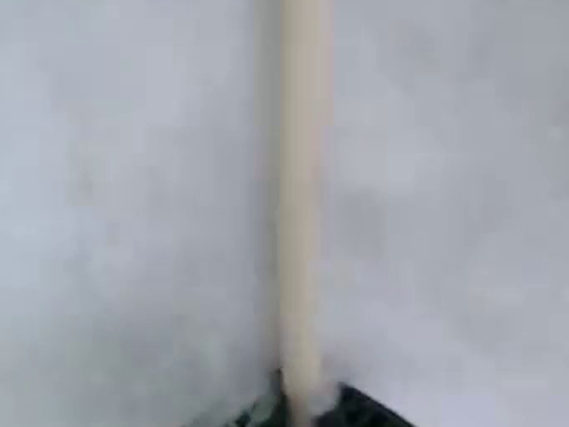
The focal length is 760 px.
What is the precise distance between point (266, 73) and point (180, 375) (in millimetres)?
53

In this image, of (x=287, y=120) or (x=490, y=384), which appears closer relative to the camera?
(x=287, y=120)

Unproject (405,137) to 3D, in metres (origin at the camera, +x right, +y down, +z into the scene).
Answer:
(0.017, -0.011, 0.106)

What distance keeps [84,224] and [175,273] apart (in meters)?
0.01

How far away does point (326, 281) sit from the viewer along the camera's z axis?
0.12 meters

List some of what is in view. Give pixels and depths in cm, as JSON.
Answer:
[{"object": "white table", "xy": [0, 110], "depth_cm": 10.0}, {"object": "single chopstick", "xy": [302, 160], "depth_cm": 10.6}]

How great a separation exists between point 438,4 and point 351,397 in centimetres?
6.2

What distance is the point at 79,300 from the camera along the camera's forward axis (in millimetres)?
116

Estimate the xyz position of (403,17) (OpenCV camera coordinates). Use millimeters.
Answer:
(15, -25, 97)

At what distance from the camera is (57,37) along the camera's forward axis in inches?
3.76

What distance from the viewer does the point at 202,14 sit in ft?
0.31

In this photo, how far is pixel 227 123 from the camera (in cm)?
10.2

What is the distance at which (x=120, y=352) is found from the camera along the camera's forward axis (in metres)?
0.12

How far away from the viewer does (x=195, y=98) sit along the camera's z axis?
100 millimetres

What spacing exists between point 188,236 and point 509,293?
0.173 feet

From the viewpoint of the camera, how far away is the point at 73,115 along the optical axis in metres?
0.10

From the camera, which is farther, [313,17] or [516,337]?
[516,337]
